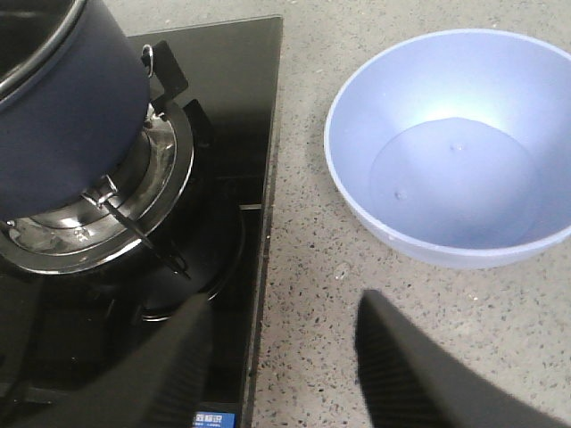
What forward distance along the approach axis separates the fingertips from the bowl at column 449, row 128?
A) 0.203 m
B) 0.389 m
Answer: A) 0.203 m
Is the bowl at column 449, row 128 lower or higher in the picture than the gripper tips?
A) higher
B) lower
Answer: A) higher
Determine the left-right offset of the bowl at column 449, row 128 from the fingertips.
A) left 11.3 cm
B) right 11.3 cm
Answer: B) right 11.3 cm
